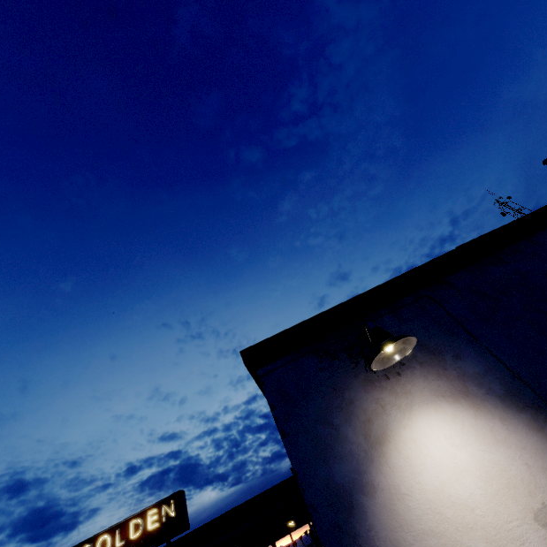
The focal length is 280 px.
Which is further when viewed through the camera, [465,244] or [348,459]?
[465,244]

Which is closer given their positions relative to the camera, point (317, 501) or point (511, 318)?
point (317, 501)

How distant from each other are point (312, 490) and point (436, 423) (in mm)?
1215

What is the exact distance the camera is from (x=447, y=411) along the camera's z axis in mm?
2499

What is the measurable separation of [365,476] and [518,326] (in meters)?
2.16

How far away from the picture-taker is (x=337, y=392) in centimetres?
280

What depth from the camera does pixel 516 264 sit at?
11.0 feet

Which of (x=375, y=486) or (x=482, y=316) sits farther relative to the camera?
(x=482, y=316)

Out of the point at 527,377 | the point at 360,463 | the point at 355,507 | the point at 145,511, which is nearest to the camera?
the point at 355,507

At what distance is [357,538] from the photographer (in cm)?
208

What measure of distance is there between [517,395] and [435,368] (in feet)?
2.14

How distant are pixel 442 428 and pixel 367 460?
0.72 m

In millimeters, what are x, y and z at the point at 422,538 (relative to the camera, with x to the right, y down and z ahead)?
(1081, 1918, 2008)

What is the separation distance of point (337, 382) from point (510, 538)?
5.09ft

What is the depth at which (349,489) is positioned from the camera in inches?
89.7

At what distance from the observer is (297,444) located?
2.57 metres

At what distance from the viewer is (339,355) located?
10.0 ft

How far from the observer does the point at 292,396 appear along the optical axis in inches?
113

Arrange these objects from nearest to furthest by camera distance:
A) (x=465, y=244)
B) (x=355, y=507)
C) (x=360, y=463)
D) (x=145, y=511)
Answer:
(x=355, y=507), (x=360, y=463), (x=465, y=244), (x=145, y=511)

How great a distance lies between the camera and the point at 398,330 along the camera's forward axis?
10.2 feet

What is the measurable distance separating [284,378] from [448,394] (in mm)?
1563

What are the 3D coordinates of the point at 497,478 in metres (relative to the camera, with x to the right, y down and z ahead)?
(1.72, 1.58, 2.14)

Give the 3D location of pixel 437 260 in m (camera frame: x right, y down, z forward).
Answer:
(2.07, -0.16, 3.53)
